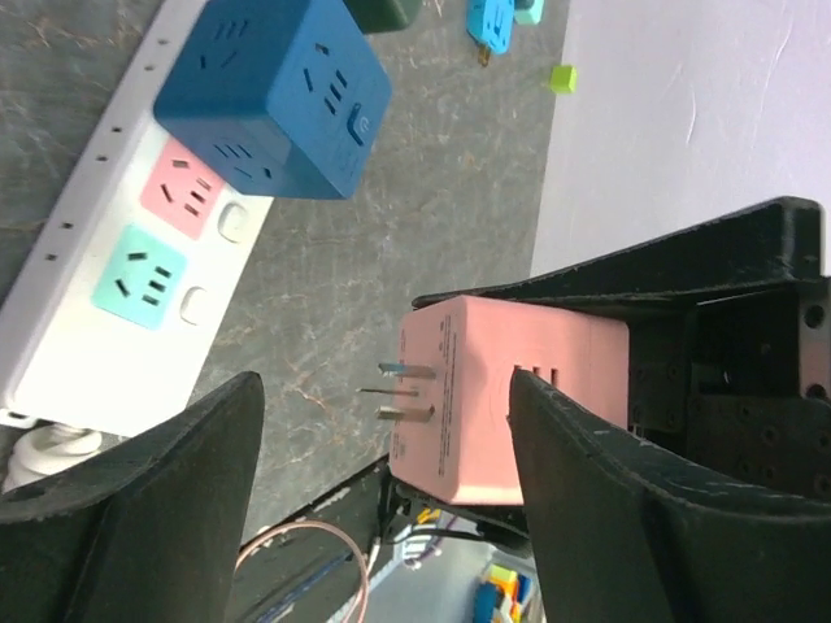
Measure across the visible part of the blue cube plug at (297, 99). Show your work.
Physical span ≈ 9.1 cm
Endpoints: (157, 99), (388, 99)
Apparent span = 388 − 157 = 231 px
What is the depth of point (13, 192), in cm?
20.2
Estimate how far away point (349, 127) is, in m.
0.22
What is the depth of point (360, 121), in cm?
22.1
